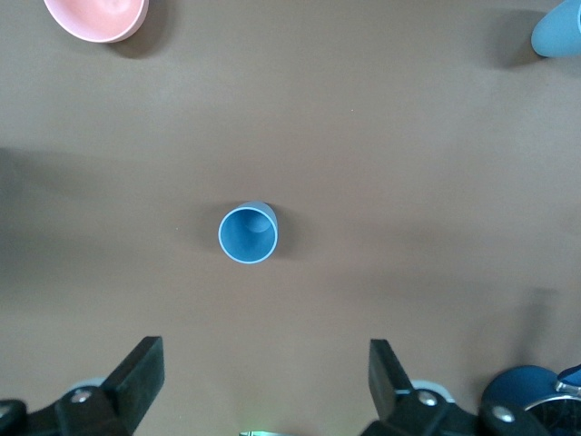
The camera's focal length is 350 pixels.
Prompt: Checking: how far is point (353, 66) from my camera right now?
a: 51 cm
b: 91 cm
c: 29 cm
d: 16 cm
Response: a: 51 cm

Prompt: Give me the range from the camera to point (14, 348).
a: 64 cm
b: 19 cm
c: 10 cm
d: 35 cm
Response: a: 64 cm

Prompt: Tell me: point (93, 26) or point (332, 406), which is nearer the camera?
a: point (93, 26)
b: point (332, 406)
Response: a: point (93, 26)

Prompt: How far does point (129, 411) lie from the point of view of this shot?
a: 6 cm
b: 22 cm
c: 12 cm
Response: c: 12 cm

